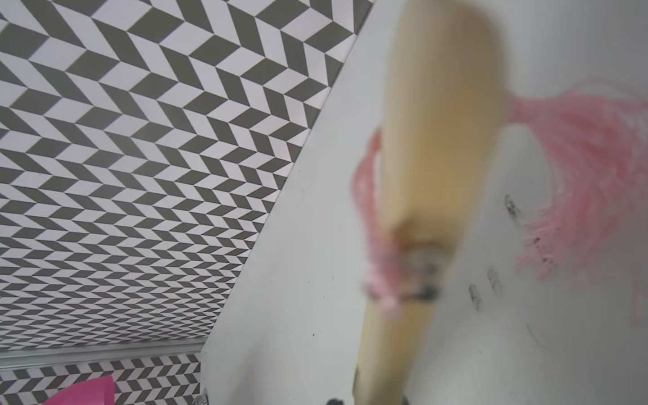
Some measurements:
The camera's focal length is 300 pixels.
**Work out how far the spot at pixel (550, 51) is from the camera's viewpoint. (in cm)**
11.8 cm.

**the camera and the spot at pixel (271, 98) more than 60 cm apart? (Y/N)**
N.

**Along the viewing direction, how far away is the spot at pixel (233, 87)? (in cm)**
28.0 cm.

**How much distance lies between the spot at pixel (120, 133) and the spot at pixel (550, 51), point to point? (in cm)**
32.5 cm.

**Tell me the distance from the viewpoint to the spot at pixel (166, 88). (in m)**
0.269 m.

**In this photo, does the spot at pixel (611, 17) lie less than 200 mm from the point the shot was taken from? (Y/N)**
Y.

